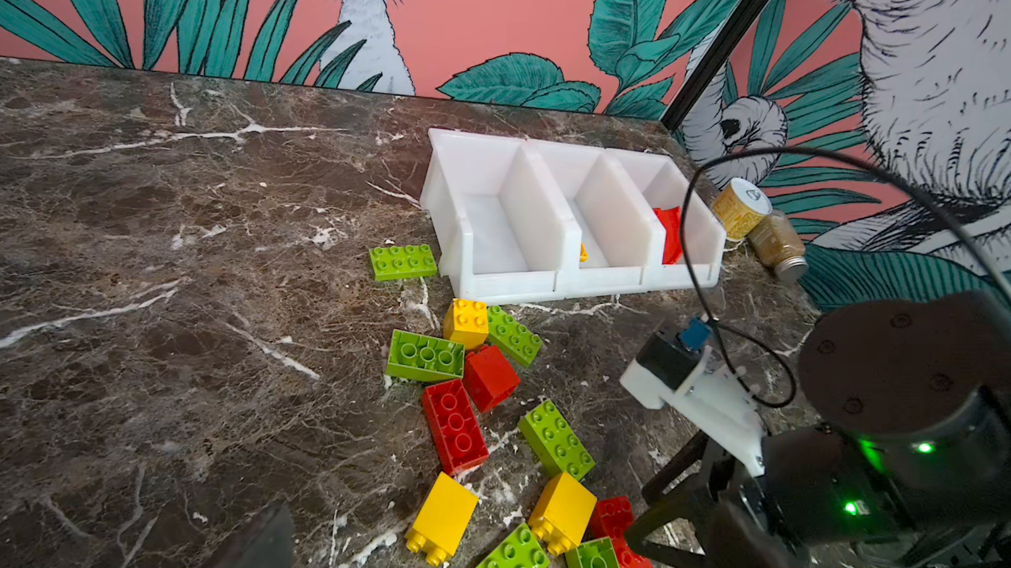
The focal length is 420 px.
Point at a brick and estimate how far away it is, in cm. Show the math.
Pixel: (454, 424)
Opposite edges: (432, 434), (477, 419)
Size in the image = √((477 − 432)² + (434 − 419)²) = 47 px
Real size ≈ 3.8 cm
Depth = focal length × real size / size in the image = 420 × 3.8 / 47 = 34.0 cm
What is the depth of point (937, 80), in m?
0.579
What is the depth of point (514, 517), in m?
0.330
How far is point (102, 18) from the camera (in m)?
0.444
